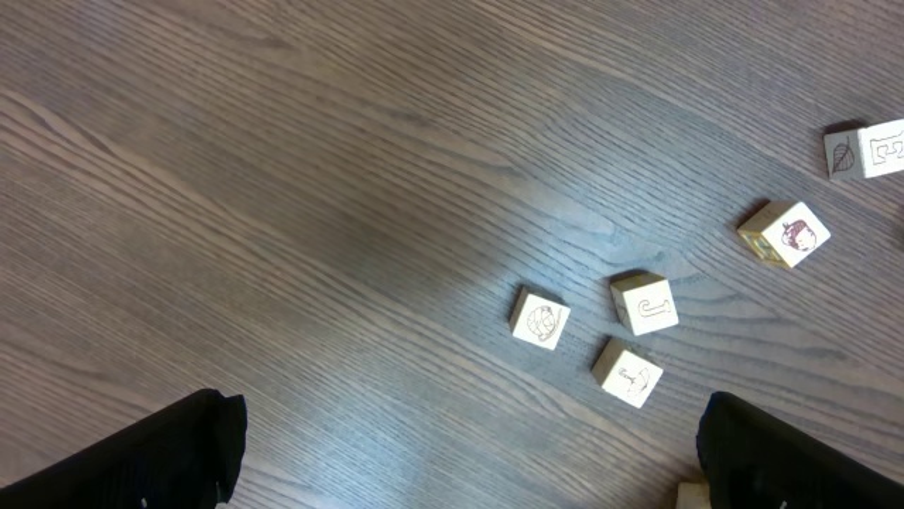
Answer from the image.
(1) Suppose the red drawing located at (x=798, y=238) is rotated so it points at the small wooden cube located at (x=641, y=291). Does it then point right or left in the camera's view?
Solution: left
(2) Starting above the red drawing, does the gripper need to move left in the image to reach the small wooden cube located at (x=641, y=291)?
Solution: yes
